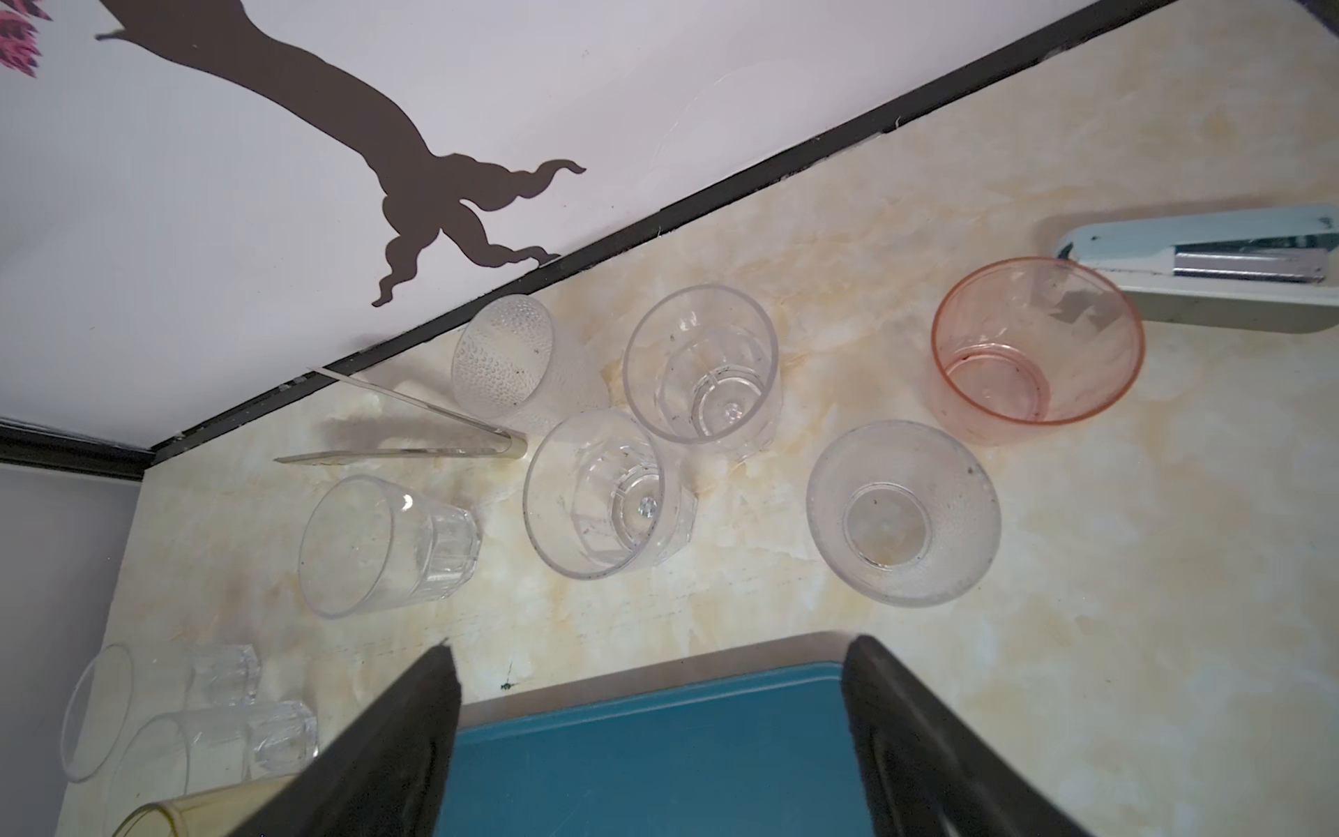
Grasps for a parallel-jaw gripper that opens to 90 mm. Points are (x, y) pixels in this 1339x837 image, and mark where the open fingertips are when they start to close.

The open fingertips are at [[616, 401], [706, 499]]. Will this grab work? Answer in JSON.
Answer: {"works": true}

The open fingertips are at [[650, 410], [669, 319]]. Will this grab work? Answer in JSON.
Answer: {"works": false, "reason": "finger_hits_object"}

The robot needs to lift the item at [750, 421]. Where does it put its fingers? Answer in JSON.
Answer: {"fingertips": [[618, 402], [709, 492]]}

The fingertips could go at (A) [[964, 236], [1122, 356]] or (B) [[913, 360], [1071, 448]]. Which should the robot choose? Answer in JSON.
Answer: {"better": "B", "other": "slips"}

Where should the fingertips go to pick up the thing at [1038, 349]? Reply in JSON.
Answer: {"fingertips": [[909, 363], [1073, 448]]}

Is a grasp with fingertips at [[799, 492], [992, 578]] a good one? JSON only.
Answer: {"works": true}

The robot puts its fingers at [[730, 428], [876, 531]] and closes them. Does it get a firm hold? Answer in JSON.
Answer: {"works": false, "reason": "blocked"}

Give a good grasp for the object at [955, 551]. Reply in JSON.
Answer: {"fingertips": [[806, 472], [993, 575]]}

